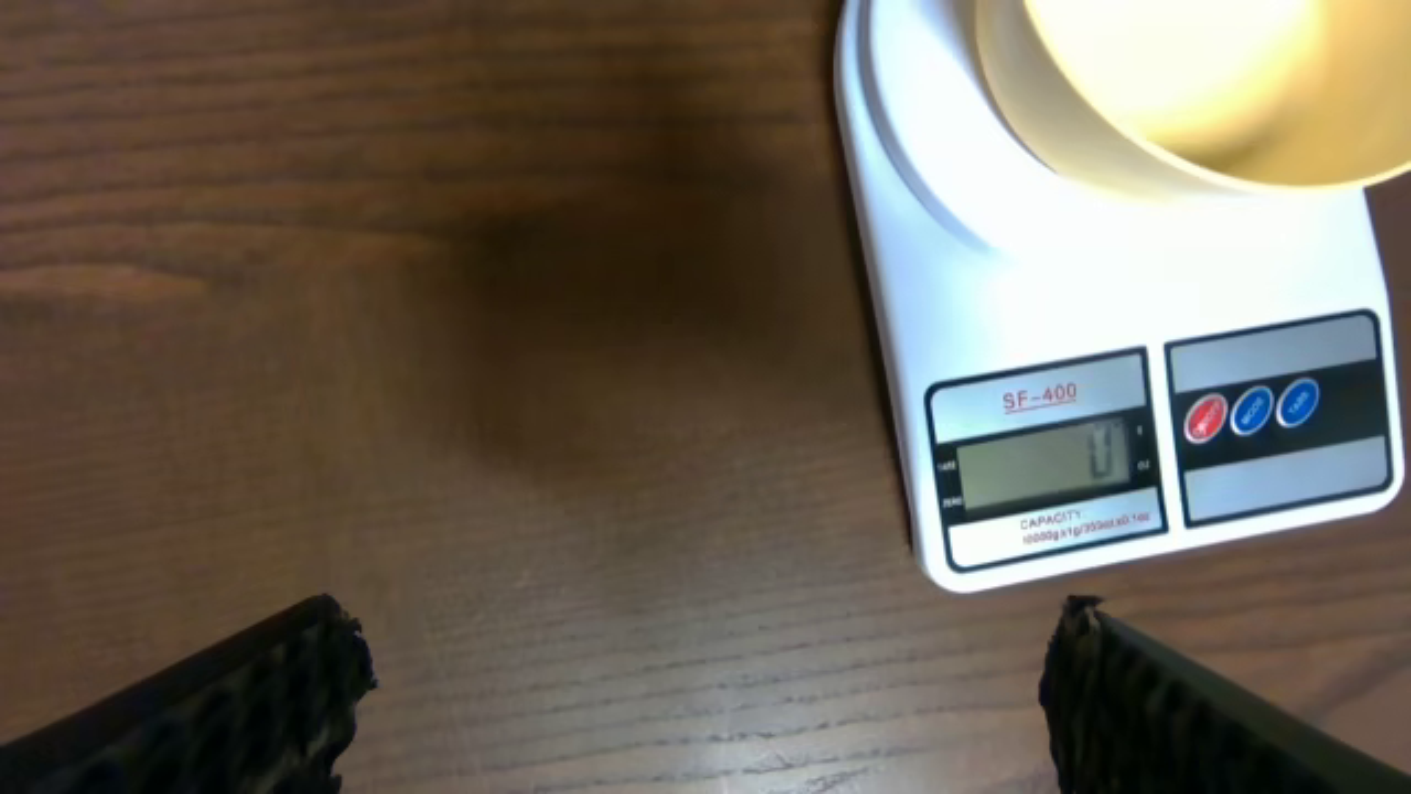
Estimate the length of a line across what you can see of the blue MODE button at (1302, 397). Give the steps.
True size ≈ 1.6 cm
Opposite edges: (1279, 421), (1316, 384)
Size in pixels = √((1316 - 1279)² + (421 - 384)²) = 52 px
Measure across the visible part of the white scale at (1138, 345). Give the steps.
True size ≈ 15.2 cm
Opposite edges: (874, 302), (1367, 215)
Size in pixels = √((1367 - 874)² + (302 - 215)²) = 501 px
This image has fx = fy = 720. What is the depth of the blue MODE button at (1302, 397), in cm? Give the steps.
Depth = focal length × true size / size in pixels = 720 × 1.6 / 52 = 22.2 cm
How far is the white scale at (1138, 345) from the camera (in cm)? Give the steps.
Depth = focal length × true size / size in pixels = 720 × 15.2 / 501 = 21.8 cm
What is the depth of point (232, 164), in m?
0.218
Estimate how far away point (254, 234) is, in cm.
21.7
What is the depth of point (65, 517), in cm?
20.8
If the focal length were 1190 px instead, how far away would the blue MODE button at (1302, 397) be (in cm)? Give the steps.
Depth = focal length × true size / size in pixels = 1190 × 1.6 / 52 = 36.6 cm
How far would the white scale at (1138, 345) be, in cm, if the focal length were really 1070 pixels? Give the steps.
Depth = focal length × true size / size in pixels = 1070 × 15.2 / 501 = 32.5 cm
